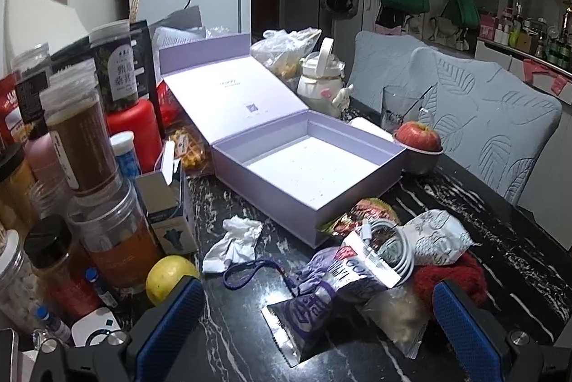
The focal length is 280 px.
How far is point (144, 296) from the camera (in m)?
0.25
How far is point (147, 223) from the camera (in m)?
0.26
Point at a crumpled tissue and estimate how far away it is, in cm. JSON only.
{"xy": [233, 242], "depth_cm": 31.4}
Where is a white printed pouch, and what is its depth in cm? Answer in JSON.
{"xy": [435, 238], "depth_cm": 24.0}
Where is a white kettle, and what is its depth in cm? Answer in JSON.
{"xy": [322, 81], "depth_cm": 52.8}
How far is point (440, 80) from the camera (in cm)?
65.3
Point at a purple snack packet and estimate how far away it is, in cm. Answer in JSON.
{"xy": [317, 301], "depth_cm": 21.4}
